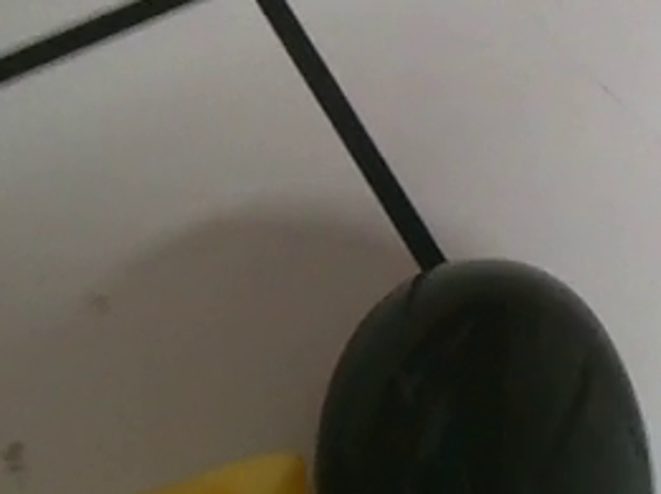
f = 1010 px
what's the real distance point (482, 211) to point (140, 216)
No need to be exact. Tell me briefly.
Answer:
Roughly 5 cm in a straight line.
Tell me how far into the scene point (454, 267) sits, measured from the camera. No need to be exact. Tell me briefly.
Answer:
11 cm or so.
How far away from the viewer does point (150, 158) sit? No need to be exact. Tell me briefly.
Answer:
14 cm from the camera.
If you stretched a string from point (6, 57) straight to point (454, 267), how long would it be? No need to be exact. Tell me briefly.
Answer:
~7 cm
